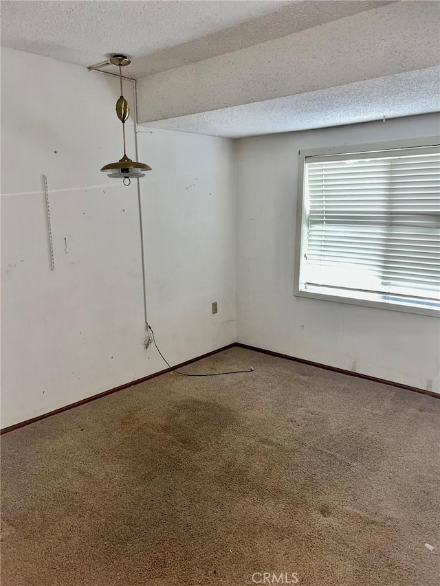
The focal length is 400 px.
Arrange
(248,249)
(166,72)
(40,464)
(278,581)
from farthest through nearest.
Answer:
(248,249) > (166,72) > (40,464) > (278,581)

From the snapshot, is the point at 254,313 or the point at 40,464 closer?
the point at 40,464

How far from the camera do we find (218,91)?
2635 mm

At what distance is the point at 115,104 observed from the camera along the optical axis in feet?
10.1

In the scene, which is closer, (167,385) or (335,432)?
(335,432)

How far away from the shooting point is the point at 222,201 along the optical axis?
13.5ft

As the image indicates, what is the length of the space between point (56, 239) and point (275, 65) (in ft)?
5.97

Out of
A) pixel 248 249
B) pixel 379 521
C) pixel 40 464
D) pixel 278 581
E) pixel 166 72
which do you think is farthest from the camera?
pixel 248 249

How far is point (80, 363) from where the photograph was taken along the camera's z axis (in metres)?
3.10

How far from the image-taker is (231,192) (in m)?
4.18

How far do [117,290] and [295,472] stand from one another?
74.9 inches

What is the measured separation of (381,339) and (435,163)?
4.78 ft

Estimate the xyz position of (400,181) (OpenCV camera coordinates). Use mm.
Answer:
(1431, -889, 3189)

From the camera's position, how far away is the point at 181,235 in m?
3.74

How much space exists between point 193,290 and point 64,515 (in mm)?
2317

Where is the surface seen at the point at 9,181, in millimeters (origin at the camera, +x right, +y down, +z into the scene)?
(-1336, -708, 2559)

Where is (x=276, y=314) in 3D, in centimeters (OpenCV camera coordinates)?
(58, 22, 412)

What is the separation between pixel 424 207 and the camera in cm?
310

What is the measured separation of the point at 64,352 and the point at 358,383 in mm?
2422

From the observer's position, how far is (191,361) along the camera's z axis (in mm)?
4012

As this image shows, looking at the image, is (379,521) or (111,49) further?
(111,49)

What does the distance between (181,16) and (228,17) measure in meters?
0.24

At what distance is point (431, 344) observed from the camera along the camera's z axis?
3188 millimetres
